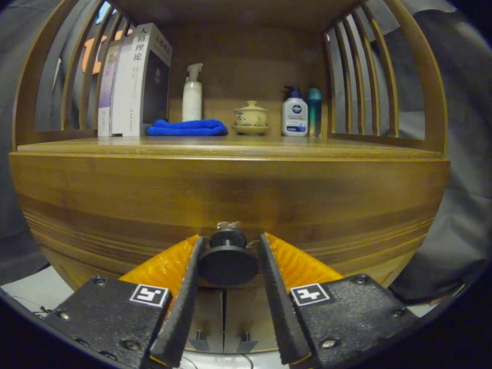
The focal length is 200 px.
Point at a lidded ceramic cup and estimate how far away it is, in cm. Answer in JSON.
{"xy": [251, 117], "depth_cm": 45.6}
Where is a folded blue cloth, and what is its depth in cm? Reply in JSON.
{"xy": [187, 128], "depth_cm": 38.6}
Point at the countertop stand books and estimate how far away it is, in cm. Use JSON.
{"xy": [136, 82], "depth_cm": 33.4}
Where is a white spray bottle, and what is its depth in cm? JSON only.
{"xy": [192, 94], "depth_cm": 46.5}
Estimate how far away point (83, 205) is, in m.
0.149
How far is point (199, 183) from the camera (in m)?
0.149
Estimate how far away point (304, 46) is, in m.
0.482
